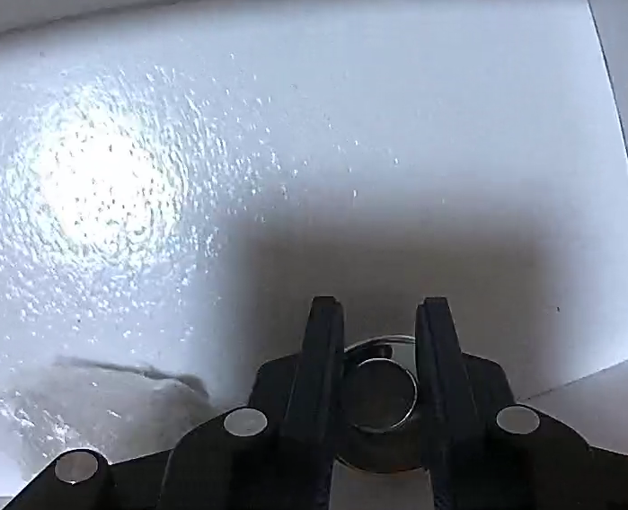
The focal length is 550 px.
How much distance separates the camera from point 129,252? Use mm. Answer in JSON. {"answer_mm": 138}
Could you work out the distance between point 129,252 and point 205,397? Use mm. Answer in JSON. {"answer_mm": 42}
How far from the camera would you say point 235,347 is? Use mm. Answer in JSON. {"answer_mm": 143}
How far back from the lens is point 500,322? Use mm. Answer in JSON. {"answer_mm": 153}
